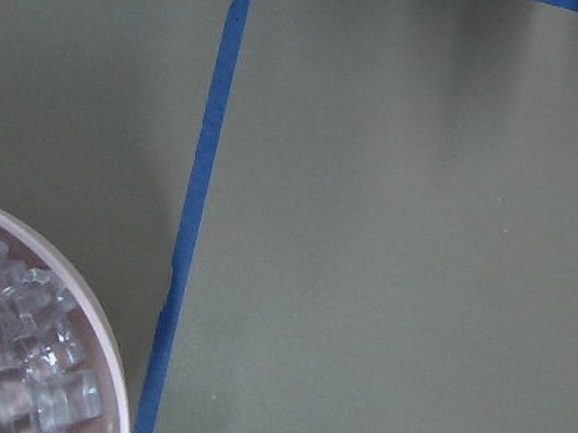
**Question:** Along the viewing direction, how far away is pixel (240, 39)?
[A] 13.6 inches
[B] 25.7 inches
**Answer:** [A] 13.6 inches

**Question:** Give me the range from the camera to pixel (423, 28).
[A] 28.3 inches
[B] 13.8 inches
**Answer:** [B] 13.8 inches

**Question:** Estimate how far pixel (0, 173) lies from pixel (98, 135) in the physical scene.
[A] 2.0 inches
[B] 5.7 inches
[C] 1.2 inches
[D] 3.4 inches
**Answer:** [A] 2.0 inches

**Question:** Distance of pixel (240, 39) relative to pixel (184, 148)?
[A] 1.1 inches
[B] 2.5 inches
[C] 0.5 inches
**Answer:** [B] 2.5 inches

**Question:** What's the depth to pixel (389, 213)?
[A] 14.1 inches
[B] 2.9 inches
[C] 30.9 inches
[D] 6.4 inches
**Answer:** [A] 14.1 inches

**Question:** Tell me how far into the scene pixel (98, 135) sits, measured from the camera.
[A] 13.6 inches
[B] 7.2 inches
**Answer:** [A] 13.6 inches

**Question:** I need to know: is pixel (184, 148) over 20 inches from the camera?
[A] No
[B] Yes
**Answer:** [A] No

**Question:** Is it more than 30 inches from the camera to pixel (0, 173)?
[A] Yes
[B] No
**Answer:** [B] No

